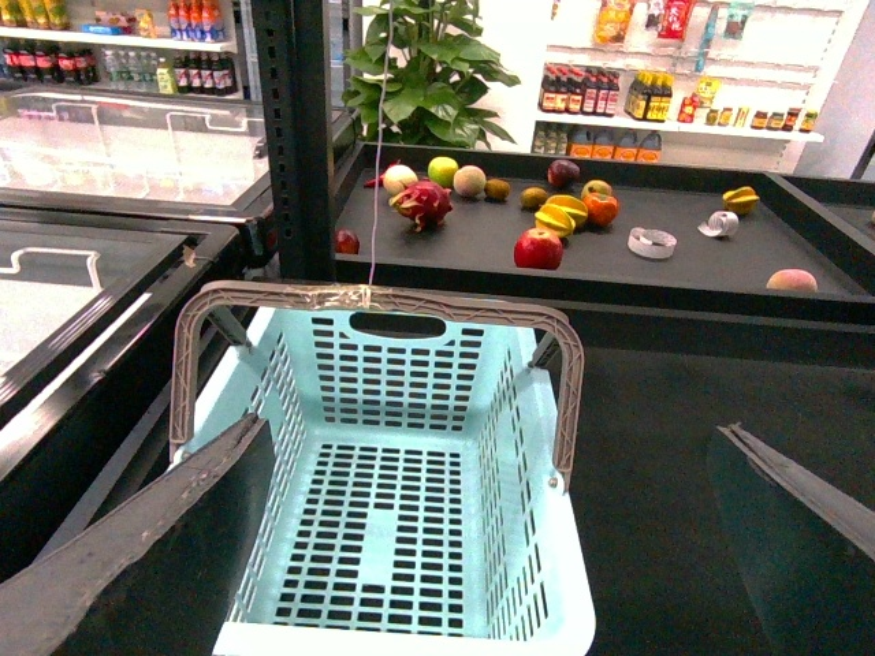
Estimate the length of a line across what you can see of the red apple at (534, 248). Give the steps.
Real span ≈ 9.4 cm
Opposite edges: (514, 248), (562, 248)
Span in the image = 562 − 514 = 48 px
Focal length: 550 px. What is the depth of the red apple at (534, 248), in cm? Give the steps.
Distance = focal length × real span / span in the image = 550 × 9.4 / 48 = 107.7 cm
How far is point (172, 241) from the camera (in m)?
0.781
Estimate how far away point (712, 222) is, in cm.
133.9
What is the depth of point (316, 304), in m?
0.371
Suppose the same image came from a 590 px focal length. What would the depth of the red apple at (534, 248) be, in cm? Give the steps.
Distance = focal length × real span / span in the image = 590 × 9.4 / 48 = 115.5 cm
